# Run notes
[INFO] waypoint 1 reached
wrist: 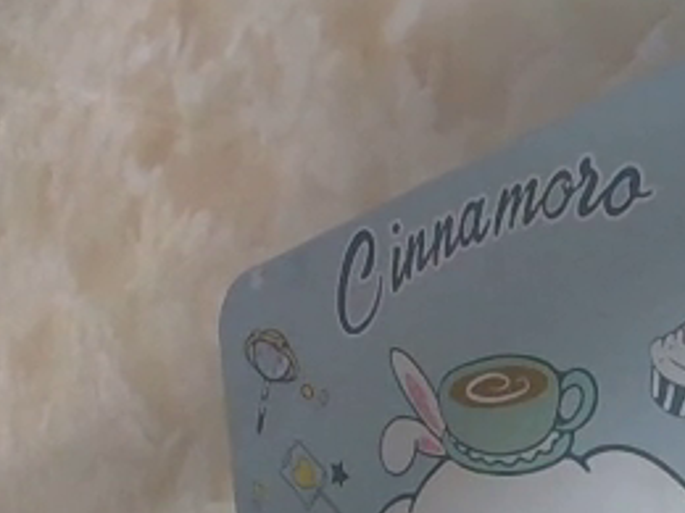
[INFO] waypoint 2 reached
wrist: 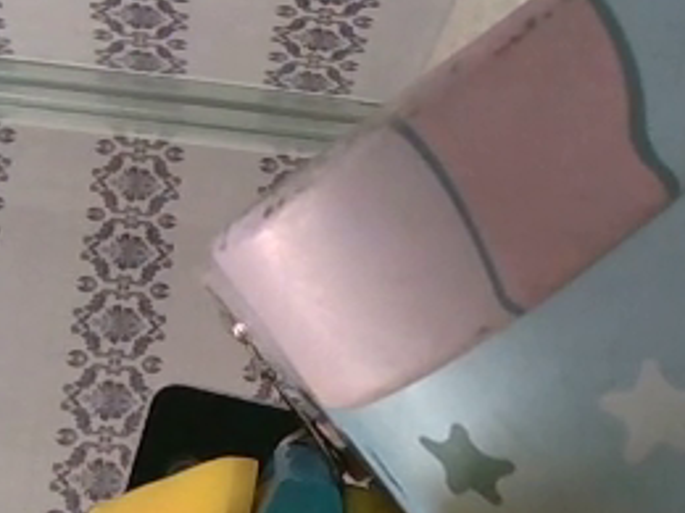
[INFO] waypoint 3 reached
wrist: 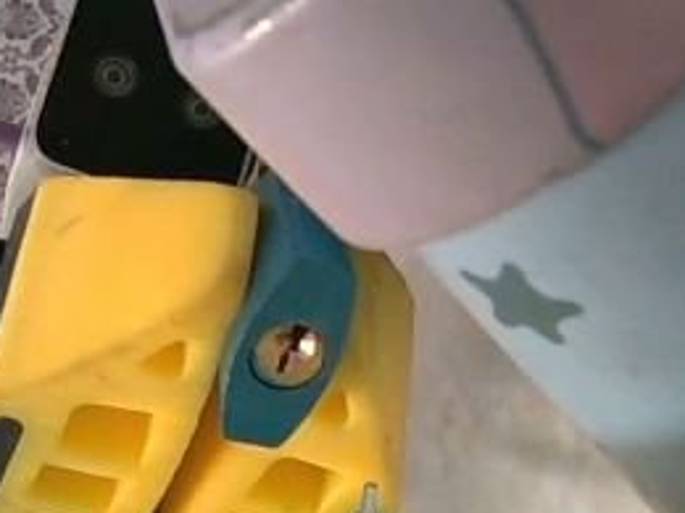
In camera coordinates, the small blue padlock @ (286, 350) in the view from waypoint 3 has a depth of 11.5 cm.
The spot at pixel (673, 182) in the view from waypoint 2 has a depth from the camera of 7.2 cm.
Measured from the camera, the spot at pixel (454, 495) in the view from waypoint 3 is 35.1 cm away.
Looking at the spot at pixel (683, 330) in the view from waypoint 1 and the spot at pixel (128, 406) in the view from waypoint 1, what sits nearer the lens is the spot at pixel (683, 330) in the view from waypoint 1.
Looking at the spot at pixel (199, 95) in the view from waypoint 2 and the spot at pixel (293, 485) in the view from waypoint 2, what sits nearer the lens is the spot at pixel (293, 485) in the view from waypoint 2.
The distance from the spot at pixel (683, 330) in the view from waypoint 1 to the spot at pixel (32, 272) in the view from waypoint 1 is 42.5 cm.
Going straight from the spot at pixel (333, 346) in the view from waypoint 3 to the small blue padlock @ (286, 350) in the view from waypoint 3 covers 0.5 cm.
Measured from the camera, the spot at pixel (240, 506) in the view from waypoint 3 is 13.4 cm away.
